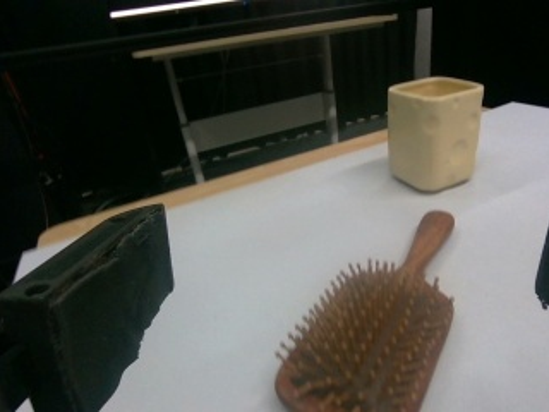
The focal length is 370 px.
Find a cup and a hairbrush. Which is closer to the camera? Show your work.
Cup: at (434, 133), depth ≈ 38.9 cm
Hairbrush: at (373, 332), depth ≈ 22.1 cm
Compare the depths: 22.1 < 38.9
Closer to the camera: hairbrush
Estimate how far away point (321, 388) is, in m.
0.201
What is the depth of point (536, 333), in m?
0.250
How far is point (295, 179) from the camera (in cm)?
50.3
